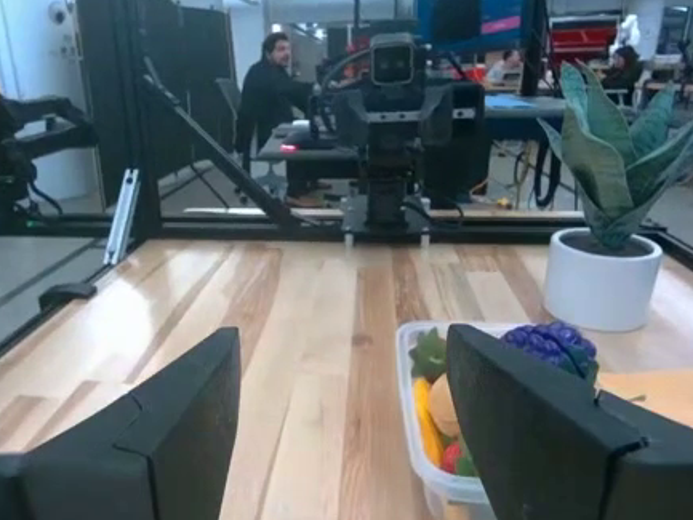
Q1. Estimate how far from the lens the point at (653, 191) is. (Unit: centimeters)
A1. The distance between the lens and the point at (653, 191) is 48.4 cm.

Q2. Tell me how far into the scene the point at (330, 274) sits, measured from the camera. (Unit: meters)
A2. The point at (330, 274) appears at a camera distance of 0.649 m.

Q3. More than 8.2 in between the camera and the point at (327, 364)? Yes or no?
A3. yes

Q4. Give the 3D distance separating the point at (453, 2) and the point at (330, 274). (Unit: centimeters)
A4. The distance from the point at (453, 2) to the point at (330, 274) is 90.4 cm.

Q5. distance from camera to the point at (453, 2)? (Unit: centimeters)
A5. The estimated depth of the point at (453, 2) from the camera is 124.5 cm.

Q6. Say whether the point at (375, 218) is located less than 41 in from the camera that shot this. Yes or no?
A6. yes

